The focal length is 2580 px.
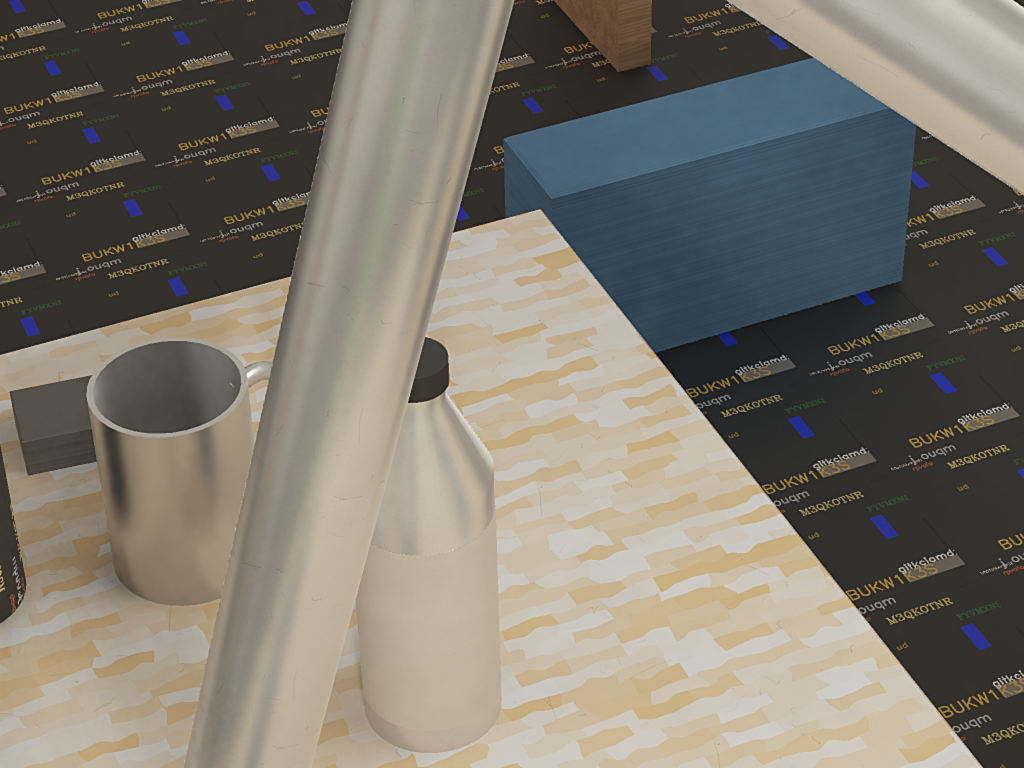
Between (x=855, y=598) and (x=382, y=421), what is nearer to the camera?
(x=382, y=421)

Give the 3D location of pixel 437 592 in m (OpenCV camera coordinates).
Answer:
(-0.033, 0.093, 1.147)

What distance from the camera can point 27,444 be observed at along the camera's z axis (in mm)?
1360

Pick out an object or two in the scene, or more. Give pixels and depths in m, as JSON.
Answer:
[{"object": "bottle", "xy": [432, 580], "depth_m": 1.142}]

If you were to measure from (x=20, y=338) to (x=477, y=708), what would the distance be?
1.693m

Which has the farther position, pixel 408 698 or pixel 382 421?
pixel 408 698

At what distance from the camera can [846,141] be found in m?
2.690

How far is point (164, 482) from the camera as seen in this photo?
4.073 ft

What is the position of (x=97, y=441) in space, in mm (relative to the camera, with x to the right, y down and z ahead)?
(-201, 28, 1250)

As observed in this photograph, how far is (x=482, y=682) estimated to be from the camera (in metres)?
1.197

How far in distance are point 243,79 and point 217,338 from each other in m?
1.786

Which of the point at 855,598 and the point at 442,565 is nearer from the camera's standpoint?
the point at 442,565

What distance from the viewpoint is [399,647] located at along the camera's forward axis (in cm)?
117.0

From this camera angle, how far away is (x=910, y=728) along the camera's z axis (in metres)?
1.217

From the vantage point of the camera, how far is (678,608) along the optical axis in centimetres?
128.4

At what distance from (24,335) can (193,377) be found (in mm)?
1556

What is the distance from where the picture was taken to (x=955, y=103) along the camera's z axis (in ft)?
2.306

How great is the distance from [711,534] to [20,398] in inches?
14.91
